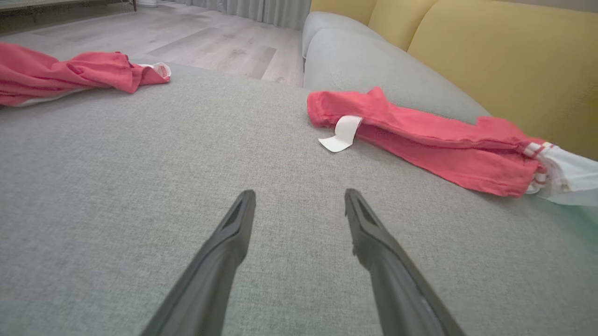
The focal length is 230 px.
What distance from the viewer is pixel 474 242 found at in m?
0.192

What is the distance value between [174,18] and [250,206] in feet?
9.899

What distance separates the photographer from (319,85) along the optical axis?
2.240 ft

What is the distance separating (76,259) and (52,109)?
0.623 ft

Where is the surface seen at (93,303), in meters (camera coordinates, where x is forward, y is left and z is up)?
(0.115, 0.110, -0.067)

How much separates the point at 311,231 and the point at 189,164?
0.384 feet

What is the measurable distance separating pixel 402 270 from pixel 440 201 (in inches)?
7.33

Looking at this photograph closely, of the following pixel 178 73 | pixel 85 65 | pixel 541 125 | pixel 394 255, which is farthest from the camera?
pixel 541 125

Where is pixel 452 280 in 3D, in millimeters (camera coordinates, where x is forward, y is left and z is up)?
(164, -113, -76)

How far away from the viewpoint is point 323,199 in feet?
0.631

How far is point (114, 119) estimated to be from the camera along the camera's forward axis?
21.9 cm

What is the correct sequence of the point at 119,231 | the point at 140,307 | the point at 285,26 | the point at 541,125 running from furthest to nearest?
the point at 285,26, the point at 541,125, the point at 119,231, the point at 140,307

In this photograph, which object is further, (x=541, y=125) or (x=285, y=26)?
(x=285, y=26)

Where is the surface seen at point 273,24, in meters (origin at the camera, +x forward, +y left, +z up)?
(3.189, 0.364, 2.176)

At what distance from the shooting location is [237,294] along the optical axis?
132 mm

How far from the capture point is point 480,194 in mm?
240

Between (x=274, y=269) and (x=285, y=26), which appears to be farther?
(x=285, y=26)

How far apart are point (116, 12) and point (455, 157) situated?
9.850ft

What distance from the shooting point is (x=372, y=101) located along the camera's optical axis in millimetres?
265

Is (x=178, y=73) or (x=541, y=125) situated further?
(x=541, y=125)

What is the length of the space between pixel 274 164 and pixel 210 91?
0.553 feet

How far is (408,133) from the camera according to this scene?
24.2 cm

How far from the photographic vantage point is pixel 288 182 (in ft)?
0.648
